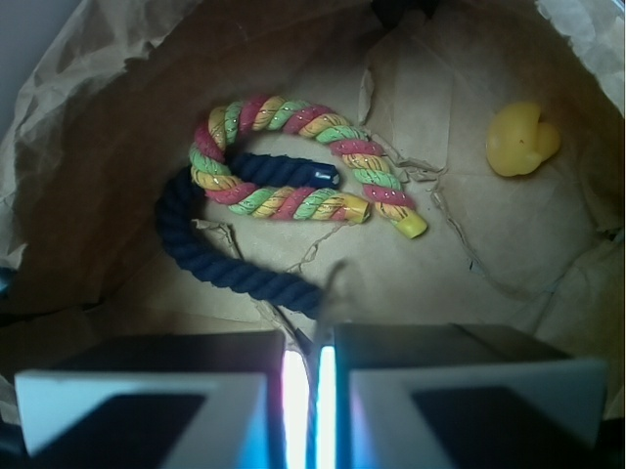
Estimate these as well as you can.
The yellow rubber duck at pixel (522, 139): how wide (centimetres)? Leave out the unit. 3.1
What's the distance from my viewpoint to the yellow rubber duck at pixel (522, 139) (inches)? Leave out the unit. 5.5
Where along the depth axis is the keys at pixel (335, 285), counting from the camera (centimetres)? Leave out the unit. 18.2
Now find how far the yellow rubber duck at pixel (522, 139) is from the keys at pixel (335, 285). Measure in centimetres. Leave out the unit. 11.6
